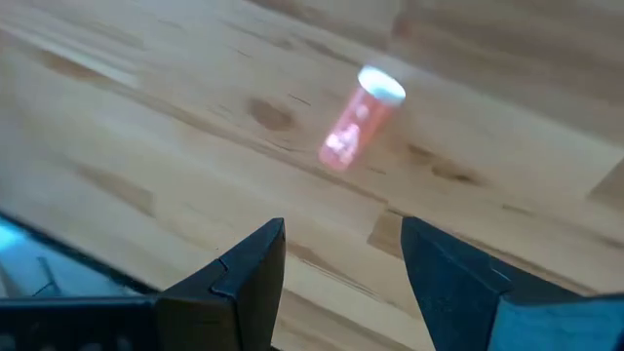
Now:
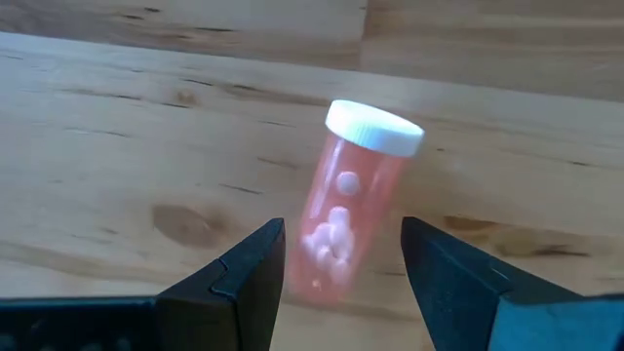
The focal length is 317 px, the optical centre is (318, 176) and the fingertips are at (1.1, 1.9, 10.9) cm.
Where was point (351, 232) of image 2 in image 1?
[357, 139]
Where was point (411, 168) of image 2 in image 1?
[397, 113]
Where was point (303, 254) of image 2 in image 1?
[329, 145]
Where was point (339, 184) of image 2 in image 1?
[357, 112]
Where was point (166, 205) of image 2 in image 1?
[258, 99]
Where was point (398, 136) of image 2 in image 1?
[393, 95]
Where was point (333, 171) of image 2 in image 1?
[355, 104]
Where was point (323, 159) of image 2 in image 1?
[351, 96]
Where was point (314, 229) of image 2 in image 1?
[338, 132]
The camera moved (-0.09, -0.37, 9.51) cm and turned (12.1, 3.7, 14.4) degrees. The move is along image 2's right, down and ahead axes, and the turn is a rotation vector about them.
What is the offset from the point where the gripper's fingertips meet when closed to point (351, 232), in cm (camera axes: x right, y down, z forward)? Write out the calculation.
Same point in image 1: (357, 139)
Lens distortion: small
With the camera's turn undone = (357, 139) rotated by (-12.1, -3.7, -14.4) degrees = (334, 200)
Shift in y = 200 − 232 = -32 px
Pixels from centre = 200 − 176 = 24 px
Depth = (focal length × move down − pixels from centre × move ahead) / shift = (317 × (-0.37) − 24 × 9.51) / (-32) = (-117.29 − 228.24) / (-32) = -345.53 / (-32) = 10.8 cm
Right of the camera = (x − centre x) × depth / focal length = (351 − 318) × 10.8 / 317 = 1.1 cm
Down from the camera = (y − centre y) × depth / focal length = (232 − 176) × 10.8 / 317 = 1.9 cm
From the fingertips = (right, down, depth) − fingertips = (1.1, 1.9, 10.8) − (1.1, 1.9, 10.9) = (0.0, 0.0, -0.1) cm
Would the fingertips close on that exact spot? yes
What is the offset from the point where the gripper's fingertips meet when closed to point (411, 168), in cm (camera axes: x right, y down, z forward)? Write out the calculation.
Same point in image 1: (397, 113)
Lens distortion: small
With the camera's turn undone = (397, 113) rotated by (-12.1, -3.7, -14.4) degrees = (365, 166)
Shift in x = 365 − 411 = -46 px
Pixels from centre = 365 − 318 = 47 px
Depth = (focal length × move right − pixels from centre × move ahead) / shift = (317 × (-0.09) − 47 × 9.51) / (-46) = (-28.53 − 446.97) / (-46) = -475.5 / (-46) = 10.3 cm
Right of the camera = (x − centre x) × depth / focal length = (411 − 318) × 10.3 / 317 = 3.0 cm
Down from the camera = (y − centre y) × depth / focal length = (168 − 176) × 10.3 / 317 = -0.3 cm
From the fingertips = (right, down, depth) − fingertips = (3.0, -0.3, 10.3) − (1.1, 1.9, 10.9) = (1.9, -2.2, -0.6) cm
Would the fingertips close on that exact spot? no
